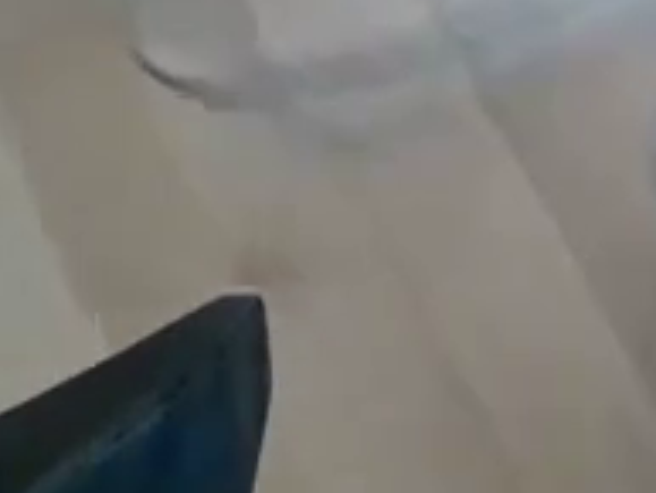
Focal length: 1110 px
Prompt: Give me the depth of the point at (188,215). I need it in centimetres.
Response: The point at (188,215) is at a depth of 37.5cm.

Prompt: distance camera the point at (307,117)
I need it in centimetres.
Response: The picture puts the point at (307,117) at a depth of 36.8cm.

Prompt: Camera-to-point at (273,158) range in centimetres?
Response: The scene depth at the point at (273,158) is 36.9cm.

